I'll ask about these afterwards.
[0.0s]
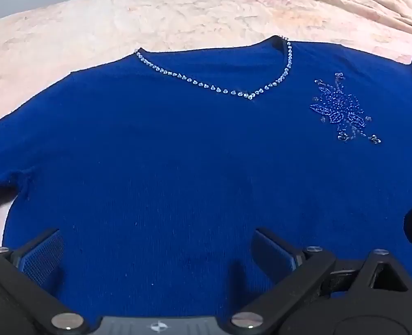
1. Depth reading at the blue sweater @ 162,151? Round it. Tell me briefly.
0.24 m or so.
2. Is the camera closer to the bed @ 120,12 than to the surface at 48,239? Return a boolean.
False
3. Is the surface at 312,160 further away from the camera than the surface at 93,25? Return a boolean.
False
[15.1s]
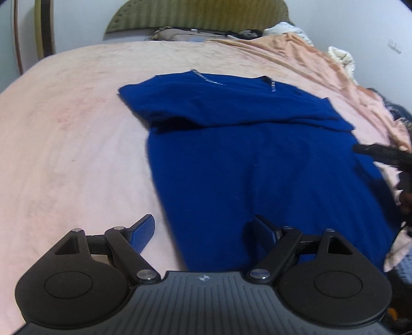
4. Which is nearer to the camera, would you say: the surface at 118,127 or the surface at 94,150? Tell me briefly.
The surface at 94,150, it seems.
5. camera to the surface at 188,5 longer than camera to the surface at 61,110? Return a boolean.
True
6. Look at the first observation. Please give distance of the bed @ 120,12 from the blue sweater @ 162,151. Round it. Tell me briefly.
~0.40 m
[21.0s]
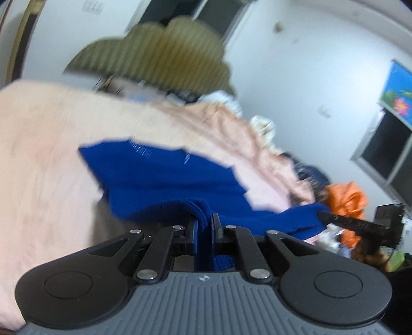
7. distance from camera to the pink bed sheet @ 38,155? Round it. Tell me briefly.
0.29 m or so.
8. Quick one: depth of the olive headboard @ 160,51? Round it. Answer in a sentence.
It's 1.45 m away.
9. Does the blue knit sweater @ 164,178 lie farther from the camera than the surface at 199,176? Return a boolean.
False
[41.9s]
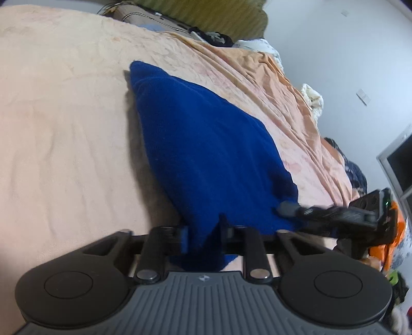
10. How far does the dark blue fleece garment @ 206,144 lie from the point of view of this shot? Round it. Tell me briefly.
Around 0.16 m.
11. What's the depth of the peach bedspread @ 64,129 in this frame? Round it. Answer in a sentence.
That's 0.14 m.
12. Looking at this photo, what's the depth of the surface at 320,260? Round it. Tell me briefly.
0.06 m or so.
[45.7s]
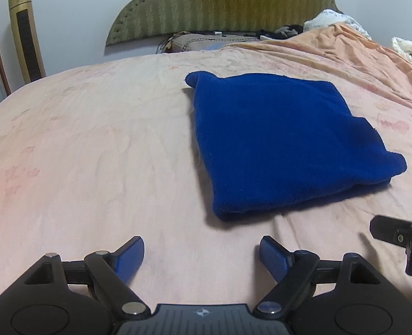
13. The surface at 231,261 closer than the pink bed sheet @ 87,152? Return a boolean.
True
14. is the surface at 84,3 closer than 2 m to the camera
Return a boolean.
True
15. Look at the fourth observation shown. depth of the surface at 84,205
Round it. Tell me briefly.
Somewhere near 0.12 m.
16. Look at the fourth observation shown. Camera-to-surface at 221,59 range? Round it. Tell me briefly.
Looks like 0.54 m.
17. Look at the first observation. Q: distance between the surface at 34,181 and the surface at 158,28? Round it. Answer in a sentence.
They're about 0.32 m apart.
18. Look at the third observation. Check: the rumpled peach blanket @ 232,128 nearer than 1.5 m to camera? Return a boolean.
True
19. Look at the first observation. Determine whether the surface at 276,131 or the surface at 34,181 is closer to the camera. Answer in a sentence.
It looks like the surface at 34,181 is nearer.
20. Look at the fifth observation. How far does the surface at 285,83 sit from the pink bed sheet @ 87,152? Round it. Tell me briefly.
Around 0.28 m, point to point.
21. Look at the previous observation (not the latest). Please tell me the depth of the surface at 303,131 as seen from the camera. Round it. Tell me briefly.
0.65 m, roughly.
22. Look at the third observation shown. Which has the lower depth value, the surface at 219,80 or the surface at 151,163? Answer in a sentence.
The surface at 151,163 is closer to the camera.
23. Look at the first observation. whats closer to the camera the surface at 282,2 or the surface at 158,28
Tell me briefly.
The surface at 158,28, it seems.
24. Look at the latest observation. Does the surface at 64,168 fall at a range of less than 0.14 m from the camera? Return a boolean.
False
